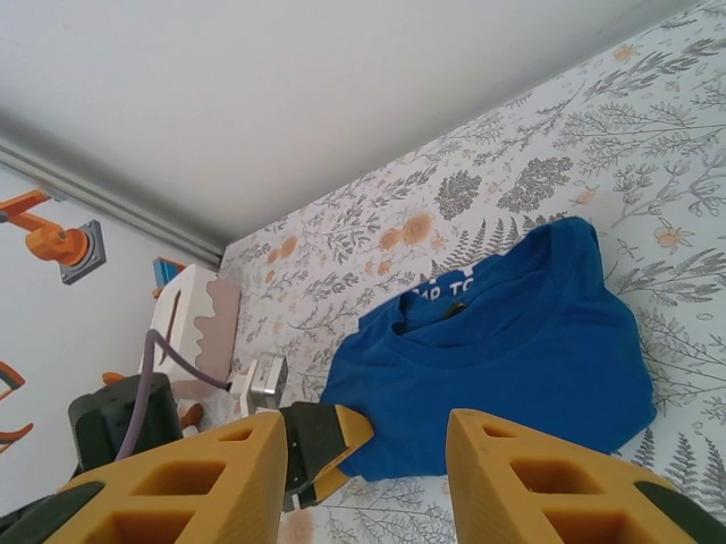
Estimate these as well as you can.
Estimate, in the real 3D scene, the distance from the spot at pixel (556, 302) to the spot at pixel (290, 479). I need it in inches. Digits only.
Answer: 9.0
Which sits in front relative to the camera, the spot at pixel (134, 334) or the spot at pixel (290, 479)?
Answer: spot at pixel (290, 479)
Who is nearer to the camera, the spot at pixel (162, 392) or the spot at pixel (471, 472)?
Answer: spot at pixel (471, 472)
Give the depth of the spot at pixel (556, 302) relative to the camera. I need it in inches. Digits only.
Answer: 12.2
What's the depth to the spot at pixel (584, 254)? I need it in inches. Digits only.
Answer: 12.2
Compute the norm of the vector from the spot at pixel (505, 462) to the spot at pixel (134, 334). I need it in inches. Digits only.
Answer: 33.4
